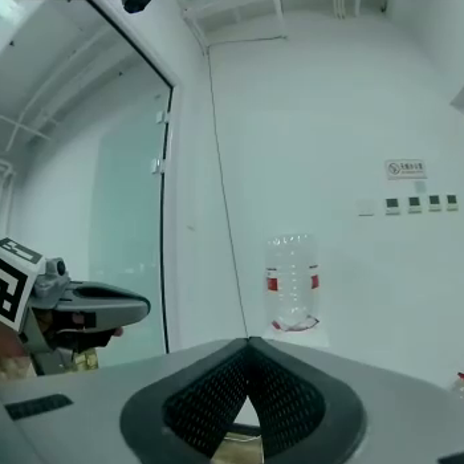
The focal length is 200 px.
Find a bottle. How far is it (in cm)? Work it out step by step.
Location: (293, 283)
Endpoints: (267, 283), (318, 283)
Span in pixels = 318 - 267 = 51 px
True span: about 22.9 cm
Distance = focal length * true span / span in pixels = 200 * 22.9 / 51 = 89.8 cm
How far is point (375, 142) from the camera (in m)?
1.009
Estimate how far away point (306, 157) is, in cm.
111.2
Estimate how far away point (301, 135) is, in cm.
113.1
